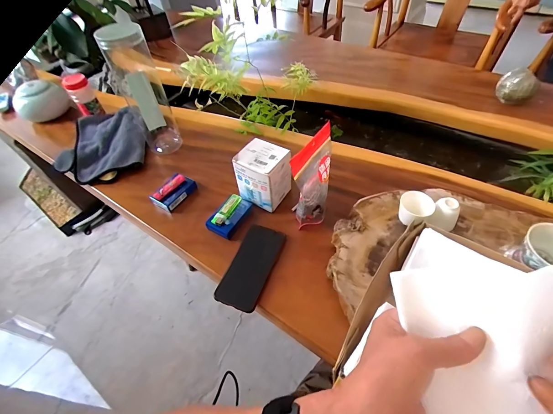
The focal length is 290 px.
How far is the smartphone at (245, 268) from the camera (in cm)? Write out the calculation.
Edge pixels: (268, 228), (232, 306)
Real size parallel to the image plane ≈ 15.8 cm
Size in pixels = √((268 - 232)² + (306 - 228)²) = 86 px
Depth = focal length · real size / size in pixels = 290 · 15.8 / 86 = 53.3 cm
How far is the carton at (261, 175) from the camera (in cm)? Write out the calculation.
Edge pixels: (261, 139), (262, 208)
Real size parallel to the image plane ≈ 14.5 cm
Size in pixels = √((262 - 261)² + (208 - 139)²) = 69 px
Depth = focal length · real size / size in pixels = 290 · 14.5 / 69 = 60.9 cm
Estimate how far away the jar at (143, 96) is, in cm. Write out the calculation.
Edge pixels: (113, 23), (172, 153)
Real size parallel to the image plane ≈ 34.5 cm
Size in pixels = √((172 - 113)² + (153 - 23)²) = 143 px
Depth = focal length · real size / size in pixels = 290 · 34.5 / 143 = 70.0 cm
